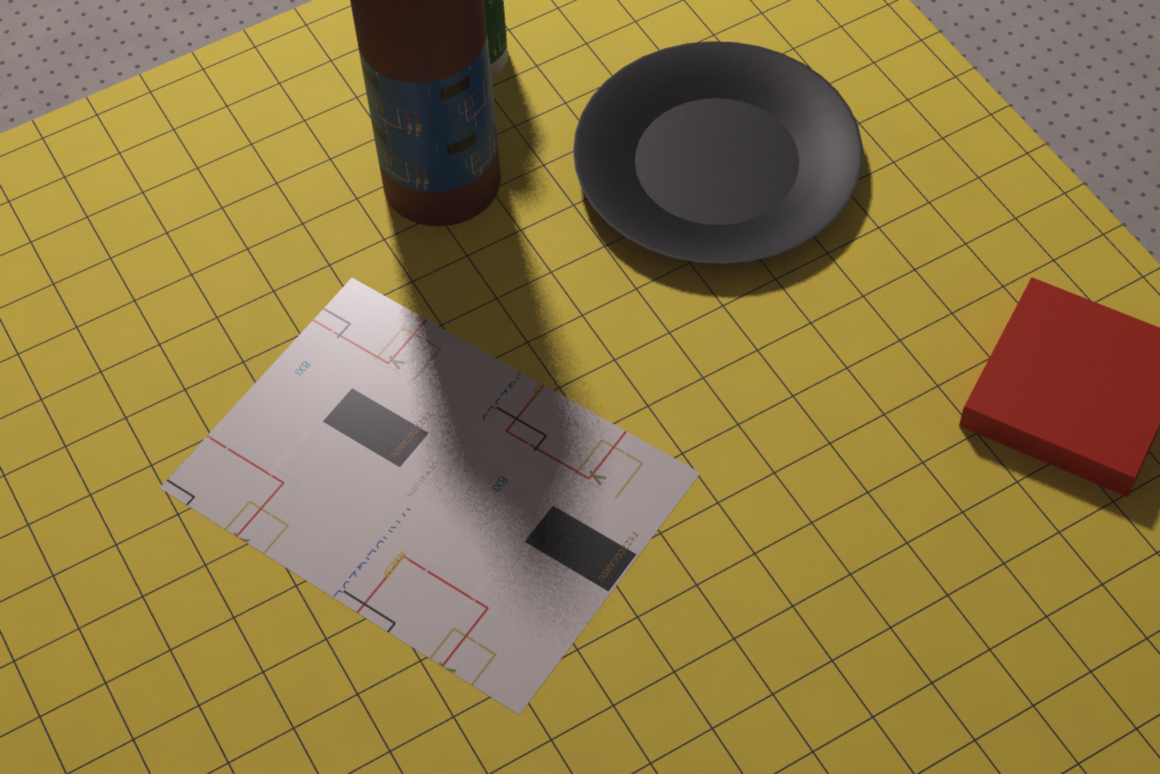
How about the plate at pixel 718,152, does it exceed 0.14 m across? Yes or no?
Yes
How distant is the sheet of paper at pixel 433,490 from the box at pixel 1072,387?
~0.43 m
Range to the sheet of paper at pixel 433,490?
~1.31 m
